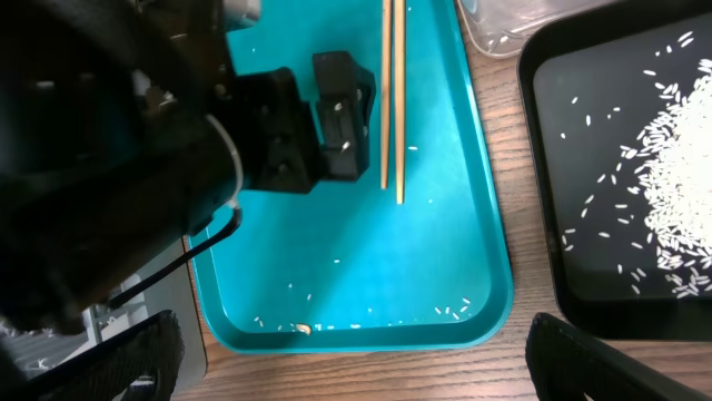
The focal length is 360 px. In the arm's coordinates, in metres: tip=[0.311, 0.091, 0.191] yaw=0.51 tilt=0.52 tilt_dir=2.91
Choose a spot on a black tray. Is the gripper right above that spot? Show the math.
Black tray: pixel (586, 56)
Where the gripper would land: (455, 225)
Error right in the image: about 0.080 m
Error up in the image: about 0.116 m
Image right, in the arm's axes = (cos(yaw), sin(yaw)) = (cos(0.51), sin(0.51)) = (0.873, 0.488)
Image up, in the arm's axes = (-sin(yaw), cos(yaw)) = (-0.488, 0.873)
Move = error right * image right + error up * image up = 0.080 * (0.873, 0.488) + 0.116 * (-0.488, 0.873) = (0.013, 0.140) m
Target = tip + move = (0.311, 0.091) + (0.013, 0.140) = (0.324, 0.231) m
Length of the move = sqrt(0.013^2 + 0.140^2) = 0.141 m
Lined up (within 0.02 m)? 0.141 >= 0.02, so no
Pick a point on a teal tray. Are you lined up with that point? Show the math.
Teal tray: pixel (342, 262)
Where the gripper would land: (455, 225)
Error right in the image: about -0.095 m
Error up in the image: about -0.039 m
Image right, in the arm's axes = (cos(yaw), sin(yaw)) = (cos(0.51), sin(0.51)) = (0.873, 0.488)
Image up, in the arm's axes = (-sin(yaw), cos(yaw)) = (-0.488, 0.873)
Move = error right * image right + error up * image up = -0.095 * (0.873, 0.488) + (-0.039) * (-0.488, 0.873) = (-0.064, -0.080) m
Target = tip + move = (0.311, 0.091) + (-0.064, -0.080) = (0.247, 0.011) m
Length of the move = sqrt((-0.064)^2 + (-0.080)^2) = 0.102 m
Lined up (within 0.02 m)? 0.102 >= 0.02, so no
